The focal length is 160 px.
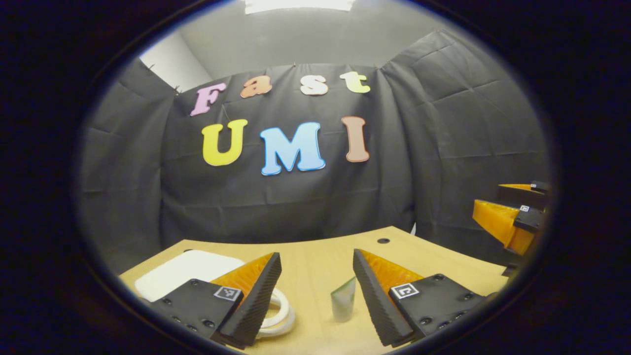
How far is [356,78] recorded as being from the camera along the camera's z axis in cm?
89.1

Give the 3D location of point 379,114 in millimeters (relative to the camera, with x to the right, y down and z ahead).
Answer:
(433, -505, 918)

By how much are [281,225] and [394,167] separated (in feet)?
2.517

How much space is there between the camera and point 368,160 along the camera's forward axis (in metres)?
0.922

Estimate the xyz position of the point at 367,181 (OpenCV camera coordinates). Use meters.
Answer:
(0.308, 0.008, 0.912)

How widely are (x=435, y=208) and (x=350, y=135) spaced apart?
0.750 m

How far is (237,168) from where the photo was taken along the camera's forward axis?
805 millimetres

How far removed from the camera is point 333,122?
88.3 cm

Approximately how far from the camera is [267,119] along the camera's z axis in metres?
0.827

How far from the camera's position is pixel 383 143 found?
90.6cm

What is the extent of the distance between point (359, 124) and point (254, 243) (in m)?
1.014

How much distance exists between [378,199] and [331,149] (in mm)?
452

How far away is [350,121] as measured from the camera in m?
0.875

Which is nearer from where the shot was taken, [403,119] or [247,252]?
[247,252]

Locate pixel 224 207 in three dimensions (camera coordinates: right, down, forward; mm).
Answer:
(-519, 176, 779)

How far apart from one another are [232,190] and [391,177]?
3.060 ft

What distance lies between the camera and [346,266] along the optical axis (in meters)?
0.408

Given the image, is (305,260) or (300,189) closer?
(305,260)

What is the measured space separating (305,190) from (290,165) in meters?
0.174

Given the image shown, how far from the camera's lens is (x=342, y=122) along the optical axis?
0.884 metres
